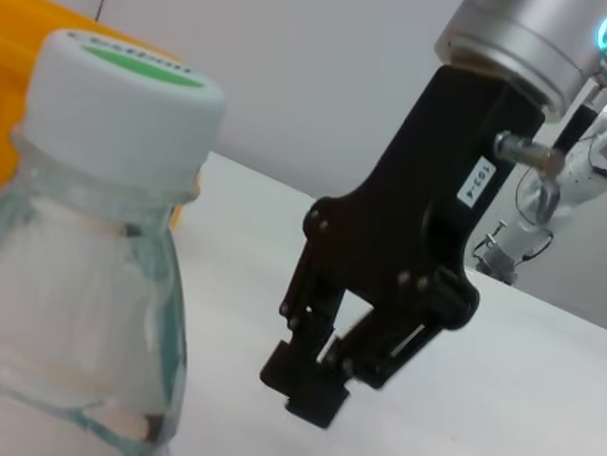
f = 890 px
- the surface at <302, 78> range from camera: 82 centimeters
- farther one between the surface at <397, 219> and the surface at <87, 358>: the surface at <397, 219>
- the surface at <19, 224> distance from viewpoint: 15 centimeters
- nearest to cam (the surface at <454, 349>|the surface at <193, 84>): the surface at <193, 84>
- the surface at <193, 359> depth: 45 centimeters
